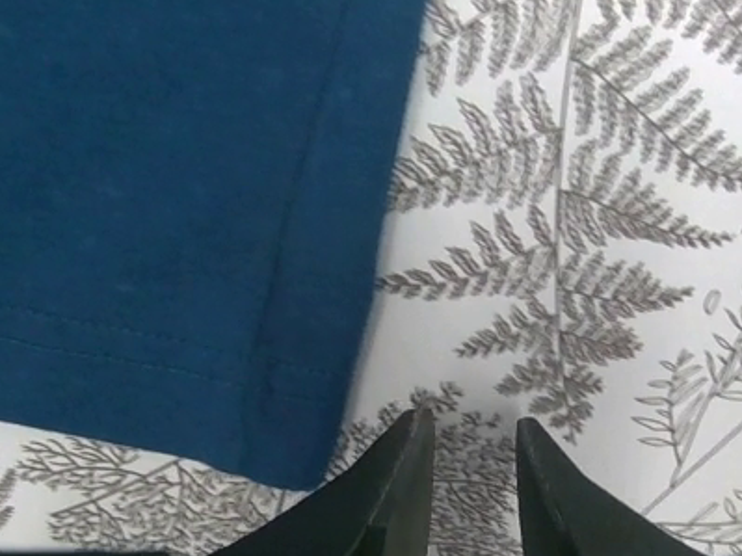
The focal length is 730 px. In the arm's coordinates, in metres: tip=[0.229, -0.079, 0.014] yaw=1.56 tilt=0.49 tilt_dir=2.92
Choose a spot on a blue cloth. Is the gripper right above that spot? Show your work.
Blue cloth: at (153, 79)
Where the gripper would land: (468, 421)
Offset right in the picture ~ -0.052 m
Offset up in the picture ~ 0.067 m
Picture right, in the arm's axes = (cos(yaw), sin(yaw)) = (cos(1.56), sin(1.56)) = (0.011, 1.000)
Picture up, in the arm's axes = (-sin(yaw), cos(yaw)) = (-1.000, 0.011)
Move = offset right * picture right + offset up * picture up = -0.052 * (0.011, 1.000) + 0.067 * (-1.000, 0.011) = (-0.068, -0.051) m
New position = tip + move = (0.229, -0.079) + (-0.068, -0.051) = (0.161, -0.130) m
Length of the move = sqrt((-0.068)**2 + (-0.051)**2) = 0.085 m
Lined up (within 0.02 m)? 0.085 >= 0.02, so no
